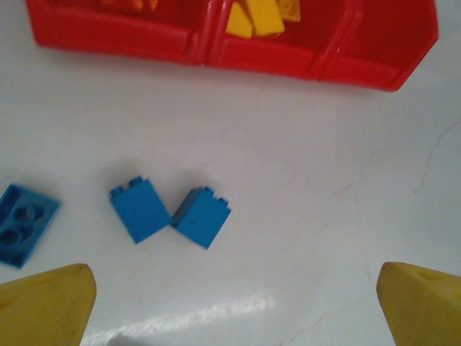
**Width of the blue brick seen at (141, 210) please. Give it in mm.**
30

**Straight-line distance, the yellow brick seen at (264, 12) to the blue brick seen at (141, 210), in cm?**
20.5

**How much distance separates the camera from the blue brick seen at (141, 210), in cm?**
20.6

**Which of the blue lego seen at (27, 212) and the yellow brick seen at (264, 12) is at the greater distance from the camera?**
yellow brick

